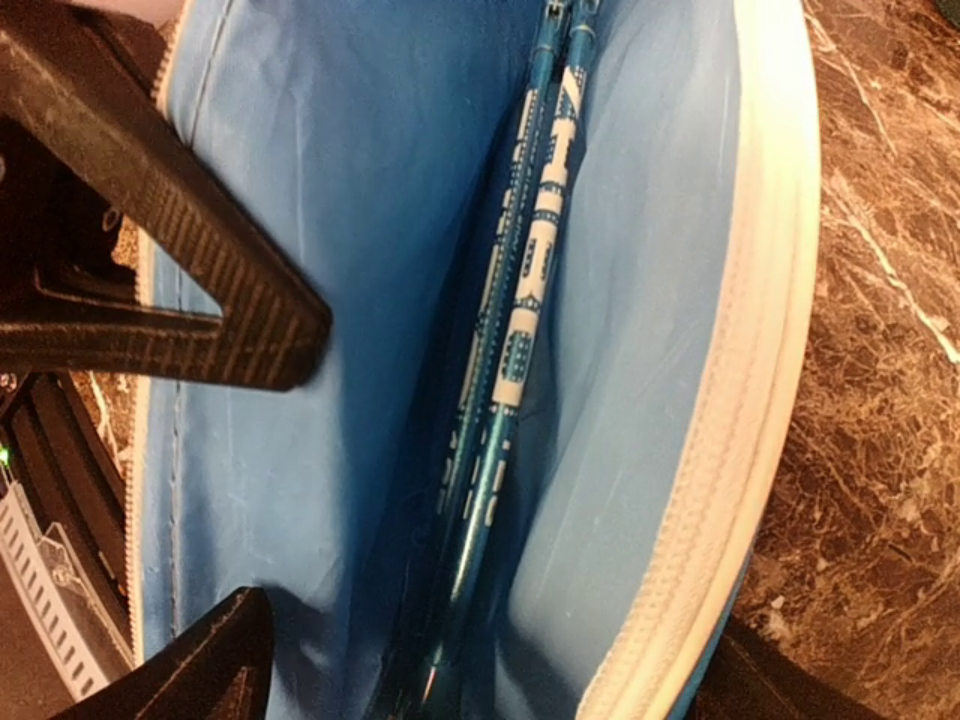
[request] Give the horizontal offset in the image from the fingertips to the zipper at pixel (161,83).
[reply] Left 1.9 inches.
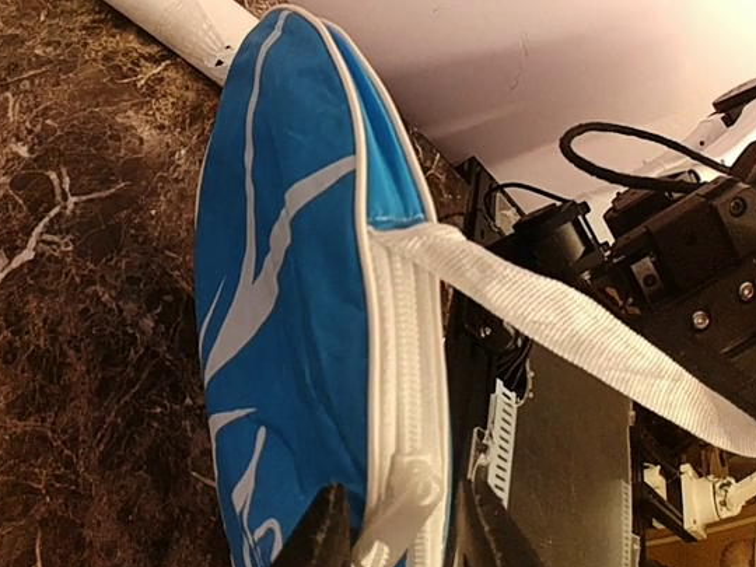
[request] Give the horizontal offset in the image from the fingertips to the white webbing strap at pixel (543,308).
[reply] Right 1.3 inches.
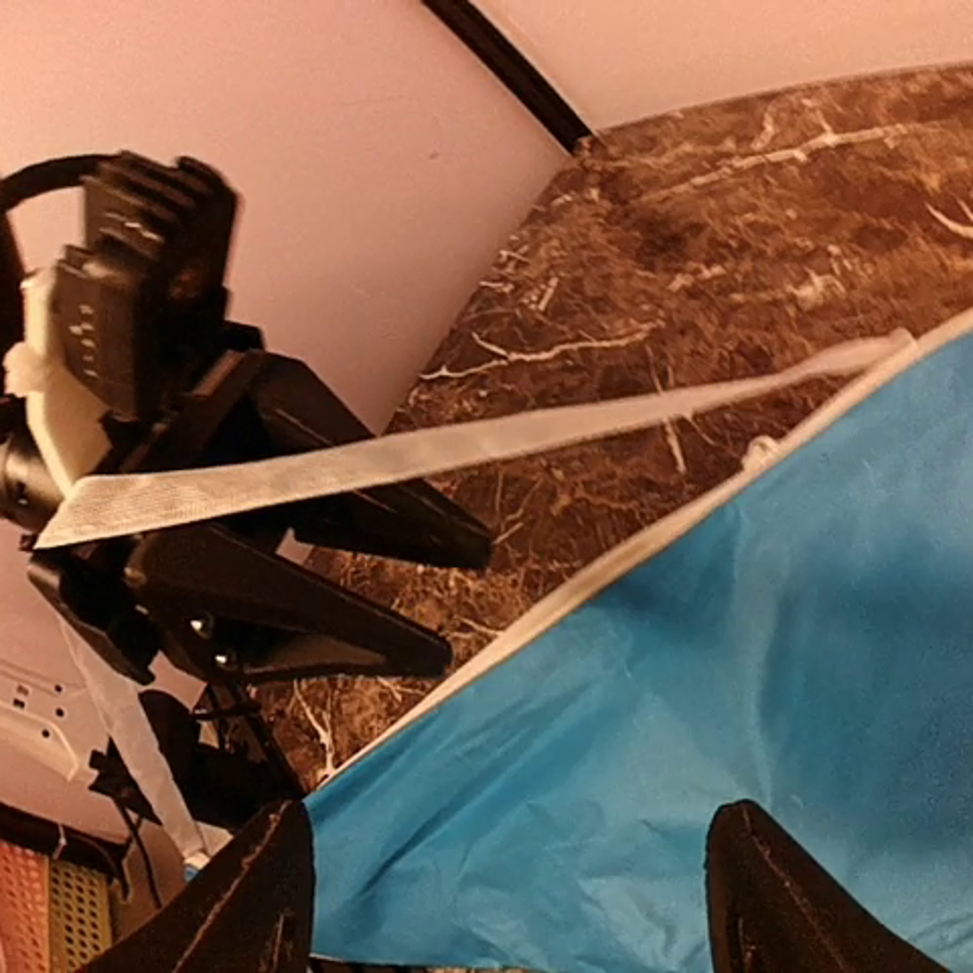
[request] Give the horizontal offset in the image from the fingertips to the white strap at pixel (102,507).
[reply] Left 3.9 inches.
